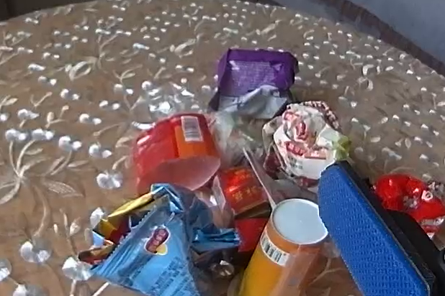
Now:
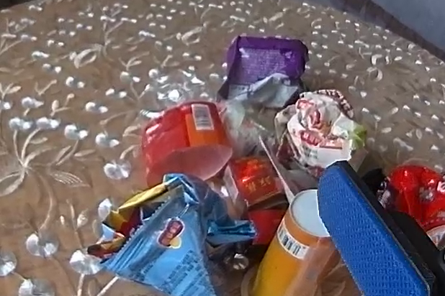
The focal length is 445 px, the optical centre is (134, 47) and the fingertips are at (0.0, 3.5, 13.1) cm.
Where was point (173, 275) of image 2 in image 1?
[160, 281]
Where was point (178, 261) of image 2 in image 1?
[164, 267]
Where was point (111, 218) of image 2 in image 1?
[101, 226]
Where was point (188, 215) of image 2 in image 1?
[174, 223]
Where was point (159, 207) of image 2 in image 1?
[145, 216]
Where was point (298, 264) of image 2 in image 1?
[280, 271]
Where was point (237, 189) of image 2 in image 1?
[225, 198]
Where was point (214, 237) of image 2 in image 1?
[199, 244]
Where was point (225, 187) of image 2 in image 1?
[213, 196]
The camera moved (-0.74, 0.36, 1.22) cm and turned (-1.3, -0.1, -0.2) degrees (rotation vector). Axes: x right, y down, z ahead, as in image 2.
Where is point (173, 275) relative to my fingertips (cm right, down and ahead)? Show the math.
Match in image 1: (160, 281)
Lens distortion: too large to triangulate
Depth by eye ≈ 24.1 cm
Right of the camera ≈ 2.3 cm
Down from the camera ≈ 13.7 cm
Offset = (right, down, depth) − fingertips = (2.3, 13.7, 24.1) − (0.0, 3.5, 13.1) = (2.3, 10.2, 11.0) cm
Is that point where the fingertips would close? no
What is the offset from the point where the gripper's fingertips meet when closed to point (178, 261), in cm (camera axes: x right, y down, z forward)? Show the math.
Match in image 1: (164, 267)
Lens distortion: too large to triangulate
Depth by eye ≈ 23.9 cm
Right of the camera ≈ 2.6 cm
Down from the camera ≈ 12.6 cm
Offset = (right, down, depth) − fingertips = (2.6, 12.6, 23.9) − (0.0, 3.5, 13.1) = (2.6, 9.1, 10.8) cm
Is that point where the fingertips would close? no
